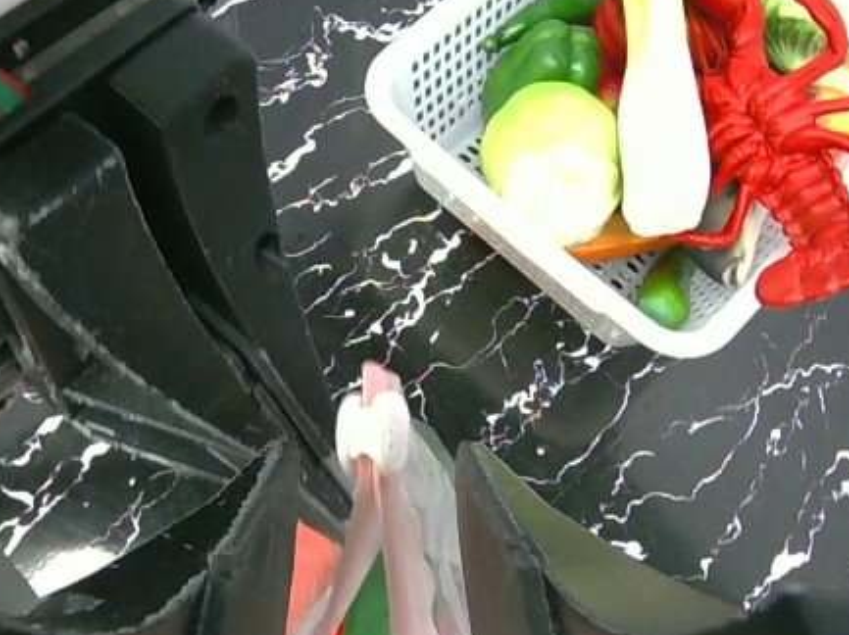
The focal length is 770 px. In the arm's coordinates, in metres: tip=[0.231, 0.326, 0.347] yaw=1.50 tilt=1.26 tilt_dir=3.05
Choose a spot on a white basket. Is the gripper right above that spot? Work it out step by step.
White basket: at (426, 77)
Going straight down, the gripper lands at: (368, 494)
Offset right in the image ~ 0.046 m
Offset up in the image ~ 0.320 m
Image right, in the arm's axes = (cos(yaw), sin(yaw)) = (cos(1.50), sin(1.50)) = (0.071, 0.997)
Image up, in the arm's axes = (-sin(yaw), cos(yaw)) = (-0.997, 0.071)
Move = offset right * image right + offset up * image up = 0.046 * (0.071, 0.997) + 0.320 * (-0.997, 0.071) = (-0.316, 0.069) m
Target = tip + move = (0.231, 0.326) + (-0.316, 0.069) = (-0.085, 0.395) m
Distance to move = sqrt((-0.316)**2 + 0.069**2) = 0.323 m
Lined up (within 0.02 m)? 0.323 >= 0.02, so no
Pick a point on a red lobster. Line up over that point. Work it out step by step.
Red lobster: at (771, 146)
Going straight down, the gripper lands at: (368, 494)
Offset right in the image ~ 0.224 m
Offset up in the image ~ 0.222 m
Image right, in the arm's axes = (cos(yaw), sin(yaw)) = (cos(1.50), sin(1.50)) = (0.071, 0.997)
Image up, in the arm's axes = (-sin(yaw), cos(yaw)) = (-0.997, 0.071)
Move = offset right * image right + offset up * image up = 0.224 * (0.071, 0.997) + 0.222 * (-0.997, 0.071) = (-0.205, 0.239) m
Target = tip + move = (0.231, 0.326) + (-0.205, 0.239) = (0.026, 0.565) m
Distance to move = sqrt((-0.205)**2 + 0.239**2) = 0.315 m
Lined up to begin with (within 0.02 m)? 0.315 >= 0.02, so no
